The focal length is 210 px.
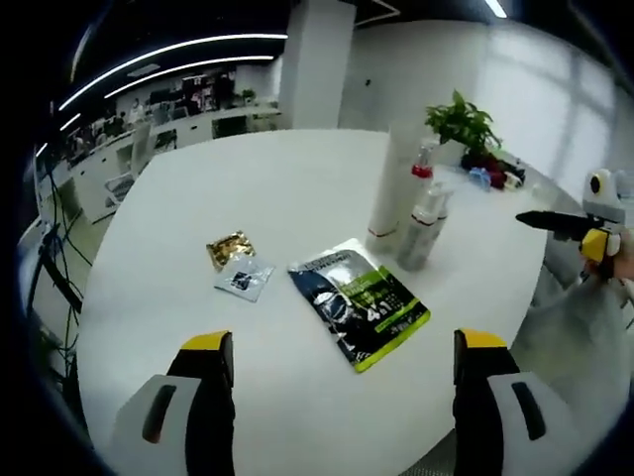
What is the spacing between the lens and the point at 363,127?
113.66 inches

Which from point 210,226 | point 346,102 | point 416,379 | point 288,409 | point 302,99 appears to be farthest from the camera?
point 346,102

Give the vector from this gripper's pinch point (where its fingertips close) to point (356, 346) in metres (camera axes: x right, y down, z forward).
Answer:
(0.022, 0.053, 0.069)

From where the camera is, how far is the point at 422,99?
1.963 m

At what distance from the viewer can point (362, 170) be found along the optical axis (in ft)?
1.885

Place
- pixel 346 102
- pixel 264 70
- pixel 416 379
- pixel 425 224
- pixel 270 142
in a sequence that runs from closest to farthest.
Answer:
1. pixel 416 379
2. pixel 425 224
3. pixel 270 142
4. pixel 346 102
5. pixel 264 70

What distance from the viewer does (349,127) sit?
3107 millimetres

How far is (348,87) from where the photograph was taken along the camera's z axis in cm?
274.5

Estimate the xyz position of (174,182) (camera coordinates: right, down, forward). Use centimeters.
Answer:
(-44.1, -16.6, 42.3)

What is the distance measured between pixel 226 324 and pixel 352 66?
12.384 feet

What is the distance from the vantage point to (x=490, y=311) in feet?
0.783

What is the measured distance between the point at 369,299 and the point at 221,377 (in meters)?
0.195

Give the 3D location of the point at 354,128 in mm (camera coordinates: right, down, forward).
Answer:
(274, -1877, 3028)

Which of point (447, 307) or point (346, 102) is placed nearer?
point (447, 307)

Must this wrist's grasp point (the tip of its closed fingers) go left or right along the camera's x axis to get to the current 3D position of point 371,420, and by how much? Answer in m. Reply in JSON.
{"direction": "right", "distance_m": 0.034}

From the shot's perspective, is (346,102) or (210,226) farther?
(346,102)

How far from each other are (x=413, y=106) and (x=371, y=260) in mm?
2683

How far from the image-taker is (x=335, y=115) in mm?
2521

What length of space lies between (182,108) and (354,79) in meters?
2.904

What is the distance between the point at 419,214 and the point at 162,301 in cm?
34.0

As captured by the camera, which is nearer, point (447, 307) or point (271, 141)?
point (447, 307)

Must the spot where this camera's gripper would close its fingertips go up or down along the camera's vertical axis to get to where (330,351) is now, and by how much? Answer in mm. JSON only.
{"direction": "down", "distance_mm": 56}

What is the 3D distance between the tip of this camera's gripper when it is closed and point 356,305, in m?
0.111

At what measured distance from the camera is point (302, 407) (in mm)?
142

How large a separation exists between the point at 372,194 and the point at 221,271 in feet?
1.139

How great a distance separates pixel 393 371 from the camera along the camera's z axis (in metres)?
0.178

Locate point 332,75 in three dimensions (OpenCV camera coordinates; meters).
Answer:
(-0.064, -2.170, 2.061)
